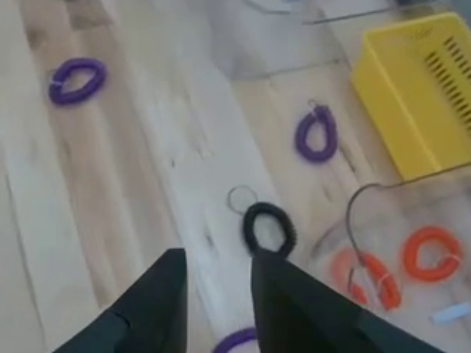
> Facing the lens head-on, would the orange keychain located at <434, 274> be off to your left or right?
left
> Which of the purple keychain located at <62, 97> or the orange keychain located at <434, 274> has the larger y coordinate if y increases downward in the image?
the orange keychain
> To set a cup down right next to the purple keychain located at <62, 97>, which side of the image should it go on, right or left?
left
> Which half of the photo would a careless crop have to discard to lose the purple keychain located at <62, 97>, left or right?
left
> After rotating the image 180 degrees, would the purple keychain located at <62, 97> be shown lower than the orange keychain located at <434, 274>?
yes
